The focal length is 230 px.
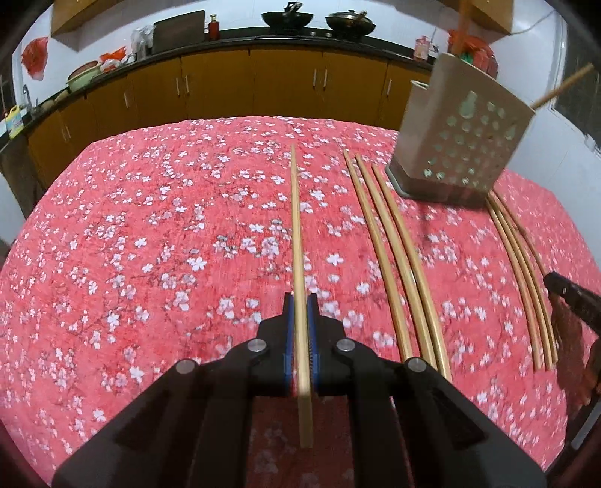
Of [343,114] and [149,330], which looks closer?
[149,330]

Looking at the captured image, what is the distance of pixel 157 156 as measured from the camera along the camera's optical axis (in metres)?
0.226

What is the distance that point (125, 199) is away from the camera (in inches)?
7.00

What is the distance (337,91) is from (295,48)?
0.345m

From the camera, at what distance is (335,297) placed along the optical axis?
5.31 inches

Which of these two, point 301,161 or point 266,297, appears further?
point 301,161

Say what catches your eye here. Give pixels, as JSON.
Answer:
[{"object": "dark countertop", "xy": [262, 36]}, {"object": "cutting board", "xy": [179, 29]}]

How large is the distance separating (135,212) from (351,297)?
19.2 centimetres

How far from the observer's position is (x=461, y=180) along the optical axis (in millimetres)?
186

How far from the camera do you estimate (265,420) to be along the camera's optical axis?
0.088 meters

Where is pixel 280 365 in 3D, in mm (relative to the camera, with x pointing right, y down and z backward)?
(-6, 39, -68)

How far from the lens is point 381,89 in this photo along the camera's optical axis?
105.8 centimetres

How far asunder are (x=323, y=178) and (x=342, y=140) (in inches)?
3.62

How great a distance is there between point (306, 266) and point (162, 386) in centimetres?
11.1

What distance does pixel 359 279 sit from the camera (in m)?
0.144

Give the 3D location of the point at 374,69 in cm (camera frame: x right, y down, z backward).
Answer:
(41.4, -97.5, -95.7)

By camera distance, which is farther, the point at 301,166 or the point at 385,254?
the point at 301,166

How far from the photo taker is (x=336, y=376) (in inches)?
2.52
